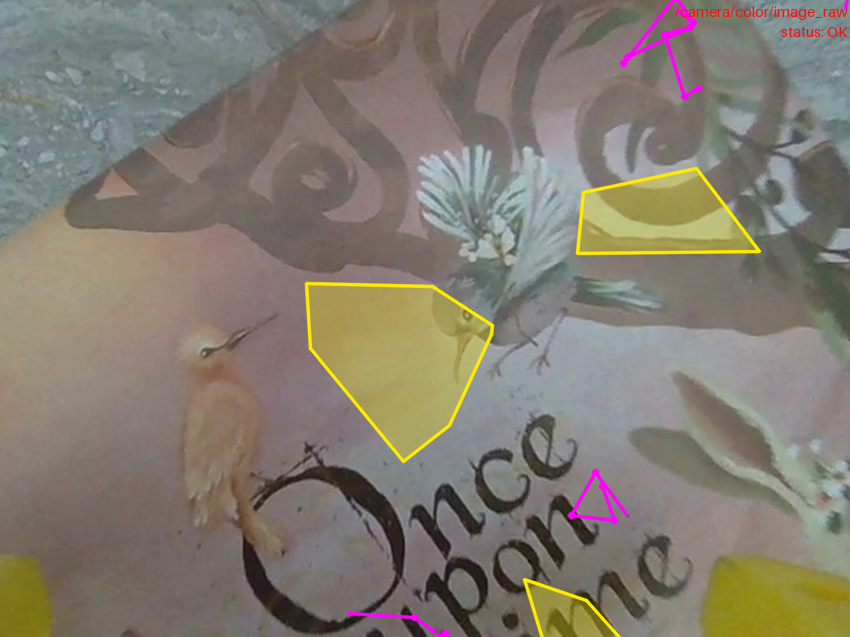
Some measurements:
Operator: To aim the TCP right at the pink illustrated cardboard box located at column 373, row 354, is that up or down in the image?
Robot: up
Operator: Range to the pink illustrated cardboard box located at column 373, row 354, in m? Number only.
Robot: 0.111
